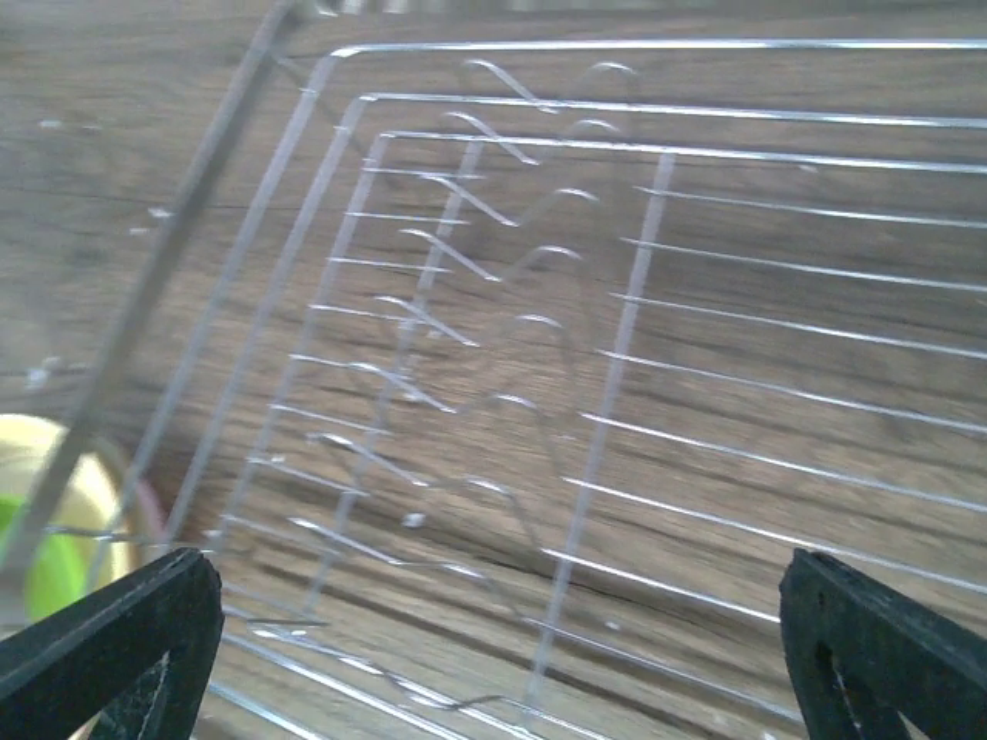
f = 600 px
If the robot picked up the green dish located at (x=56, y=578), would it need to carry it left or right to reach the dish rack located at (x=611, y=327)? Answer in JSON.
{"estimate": "right"}
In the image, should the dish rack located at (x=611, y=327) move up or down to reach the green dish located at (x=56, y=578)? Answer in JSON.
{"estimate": "down"}
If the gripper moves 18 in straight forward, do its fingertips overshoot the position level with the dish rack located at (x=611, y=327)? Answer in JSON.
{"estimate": true}
